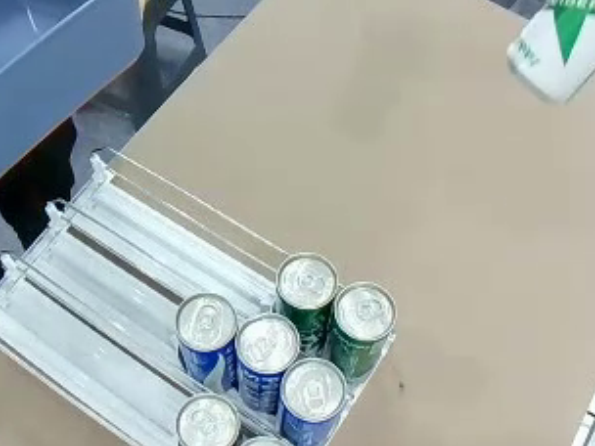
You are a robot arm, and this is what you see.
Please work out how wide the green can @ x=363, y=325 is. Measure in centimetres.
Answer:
4.6 cm
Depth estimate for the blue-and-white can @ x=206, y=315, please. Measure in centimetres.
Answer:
56.8 cm
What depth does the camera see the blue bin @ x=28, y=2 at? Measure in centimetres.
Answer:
64.1 cm
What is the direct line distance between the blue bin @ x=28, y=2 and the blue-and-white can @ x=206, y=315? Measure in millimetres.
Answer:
362 mm
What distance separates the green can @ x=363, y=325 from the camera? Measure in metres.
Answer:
0.564 m
